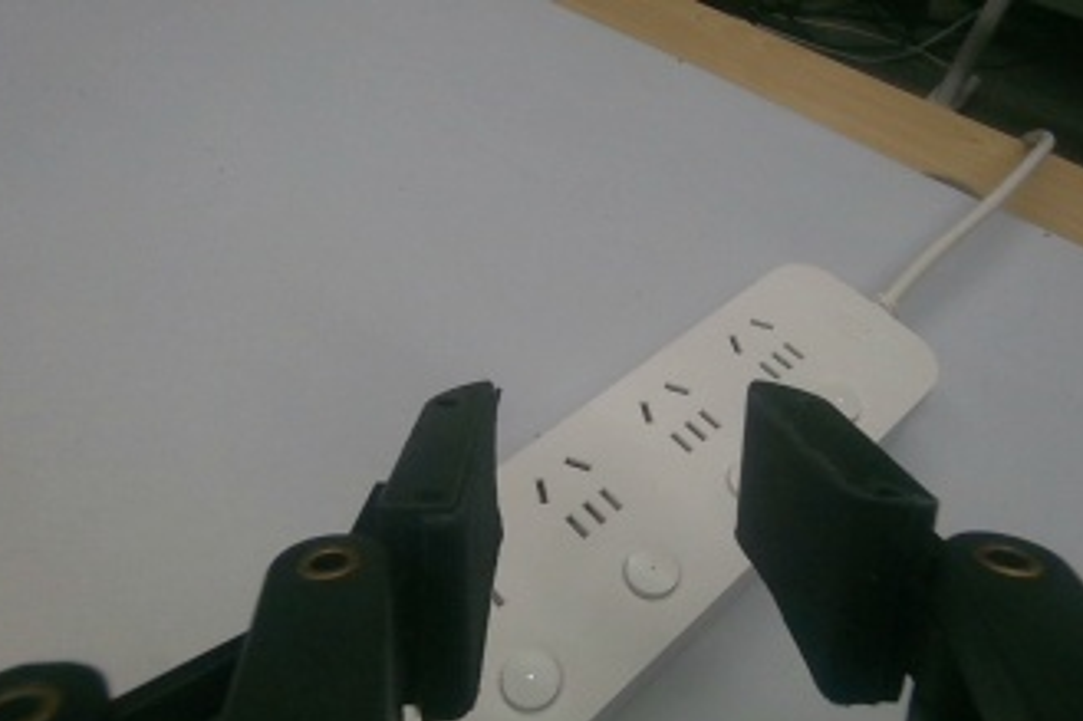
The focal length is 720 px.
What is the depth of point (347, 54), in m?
0.38
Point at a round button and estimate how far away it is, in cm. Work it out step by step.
Pixel: (531, 676)
Edges: (501, 679), (561, 679)
Span in the image = 561 − 501 = 60 px
Real span ≈ 1.4 cm
Distance = focal length × real span ÷ span in the image = 720 × 1.4 ÷ 60 = 16.8 cm
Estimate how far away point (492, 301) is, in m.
0.28
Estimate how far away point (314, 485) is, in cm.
23.3
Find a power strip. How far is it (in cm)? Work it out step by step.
Pixel: (623, 561)
Edges: (544, 437), (714, 607)
Span in the image = √((714 − 544)² + (607 − 437)²) = 240 px
Real span ≈ 6.6 cm
Distance = focal length × real span ÷ span in the image = 720 × 6.6 ÷ 240 = 19.8 cm
